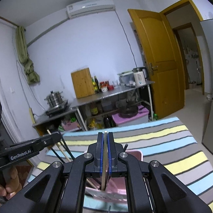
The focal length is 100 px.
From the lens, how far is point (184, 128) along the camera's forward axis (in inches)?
14.35

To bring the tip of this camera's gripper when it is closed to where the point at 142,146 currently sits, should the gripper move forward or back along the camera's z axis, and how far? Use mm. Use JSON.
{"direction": "forward", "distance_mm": 241}

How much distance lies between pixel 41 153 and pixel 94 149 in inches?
61.21

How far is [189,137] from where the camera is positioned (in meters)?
0.302

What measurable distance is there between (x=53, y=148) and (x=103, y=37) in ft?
5.535

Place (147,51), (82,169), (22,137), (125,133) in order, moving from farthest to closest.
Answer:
(147,51) → (22,137) → (125,133) → (82,169)

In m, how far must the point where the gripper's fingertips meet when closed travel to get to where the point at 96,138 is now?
0.425

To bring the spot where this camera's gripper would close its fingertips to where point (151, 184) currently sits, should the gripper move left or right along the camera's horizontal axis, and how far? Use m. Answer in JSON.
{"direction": "right", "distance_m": 0.033}

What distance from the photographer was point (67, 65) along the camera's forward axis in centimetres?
146.7

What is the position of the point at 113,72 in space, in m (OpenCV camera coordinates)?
(0.113, -0.560, 1.600)

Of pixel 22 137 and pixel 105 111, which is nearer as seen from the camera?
pixel 22 137

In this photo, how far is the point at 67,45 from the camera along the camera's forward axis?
136.2 cm

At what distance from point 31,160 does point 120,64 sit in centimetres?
203.5

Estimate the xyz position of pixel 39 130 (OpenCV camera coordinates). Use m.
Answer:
(-1.004, 0.350, 1.253)

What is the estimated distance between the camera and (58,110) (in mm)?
1211

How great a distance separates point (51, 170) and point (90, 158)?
1.31 inches

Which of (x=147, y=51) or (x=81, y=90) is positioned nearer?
(x=147, y=51)

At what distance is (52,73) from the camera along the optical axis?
4.760 ft

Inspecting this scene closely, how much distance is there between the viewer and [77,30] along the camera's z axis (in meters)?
1.297

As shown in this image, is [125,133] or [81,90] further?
[81,90]

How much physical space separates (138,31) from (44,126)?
2025 mm

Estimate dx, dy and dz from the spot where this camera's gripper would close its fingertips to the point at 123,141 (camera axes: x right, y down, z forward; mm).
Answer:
(81, 121, 316)

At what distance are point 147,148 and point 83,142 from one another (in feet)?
1.096

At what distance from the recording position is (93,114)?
160.7 cm

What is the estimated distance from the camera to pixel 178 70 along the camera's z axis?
1403 mm

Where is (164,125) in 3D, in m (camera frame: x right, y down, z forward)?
(0.301, 0.096, 0.452)

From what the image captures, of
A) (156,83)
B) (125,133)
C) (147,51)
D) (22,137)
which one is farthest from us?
(156,83)
